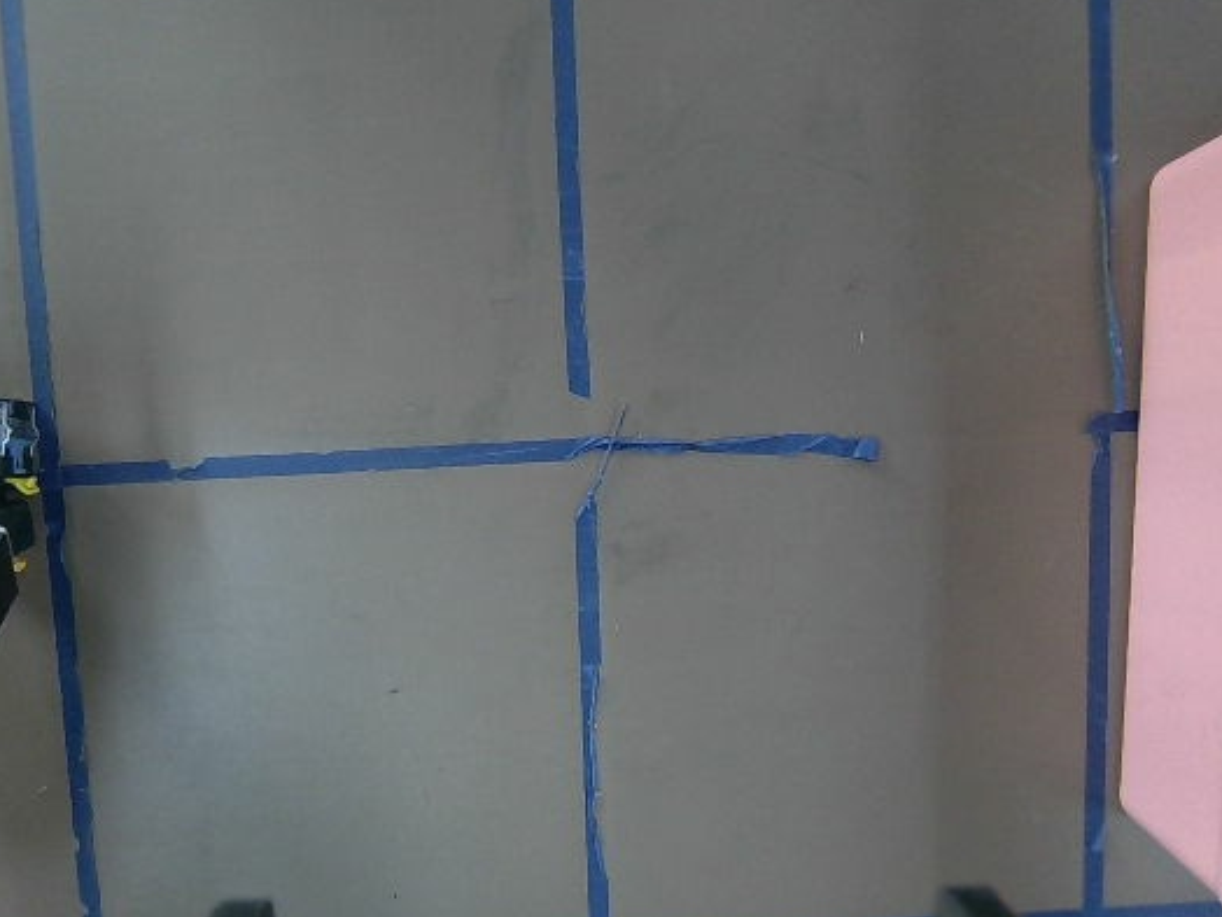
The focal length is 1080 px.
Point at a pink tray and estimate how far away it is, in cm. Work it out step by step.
Location: (1190, 775)
Endpoints: (1189, 155), (1189, 869)
Span in the image = 869 - 155 = 714 px
Actual span ~ 29.8 cm
Distance = focal length * actual span / span in the image = 1080 * 29.8 / 714 = 45.1 cm
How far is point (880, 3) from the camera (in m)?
0.48
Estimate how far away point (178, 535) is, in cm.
49.8
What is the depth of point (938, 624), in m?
0.50
